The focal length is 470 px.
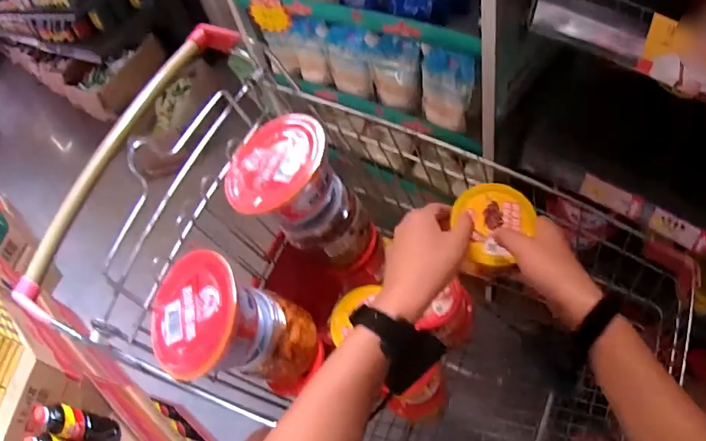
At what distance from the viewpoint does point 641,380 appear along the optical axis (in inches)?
13.34

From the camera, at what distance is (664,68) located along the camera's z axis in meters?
0.401

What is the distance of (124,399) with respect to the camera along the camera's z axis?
0.995 meters

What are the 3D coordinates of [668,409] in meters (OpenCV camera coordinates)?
(0.270, 0.164, 0.319)

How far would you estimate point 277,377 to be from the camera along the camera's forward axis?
0.556 metres

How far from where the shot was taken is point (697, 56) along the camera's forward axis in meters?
0.372

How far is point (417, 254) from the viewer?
1.472 ft

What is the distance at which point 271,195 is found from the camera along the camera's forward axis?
0.545 metres

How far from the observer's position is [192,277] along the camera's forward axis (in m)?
0.509

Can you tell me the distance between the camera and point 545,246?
0.436 m
